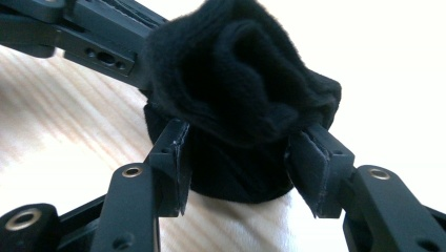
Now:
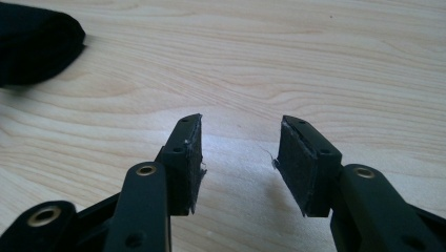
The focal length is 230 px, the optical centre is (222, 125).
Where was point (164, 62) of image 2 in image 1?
out of view
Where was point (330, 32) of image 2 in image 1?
out of view
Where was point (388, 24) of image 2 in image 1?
out of view
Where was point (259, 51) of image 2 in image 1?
out of view
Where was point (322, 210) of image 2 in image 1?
on the gripper
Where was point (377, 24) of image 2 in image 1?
out of view
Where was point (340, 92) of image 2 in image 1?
out of view
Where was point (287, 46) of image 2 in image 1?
out of view
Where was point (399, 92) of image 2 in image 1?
out of view
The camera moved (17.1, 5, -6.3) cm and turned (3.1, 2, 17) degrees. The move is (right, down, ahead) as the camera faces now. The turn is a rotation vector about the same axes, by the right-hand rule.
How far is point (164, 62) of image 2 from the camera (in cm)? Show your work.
Match in image 1: out of view, so can't triangulate
Depth: about 17.9 cm
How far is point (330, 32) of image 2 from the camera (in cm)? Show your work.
Match in image 1: out of view, so can't triangulate
Depth: about 18.0 cm
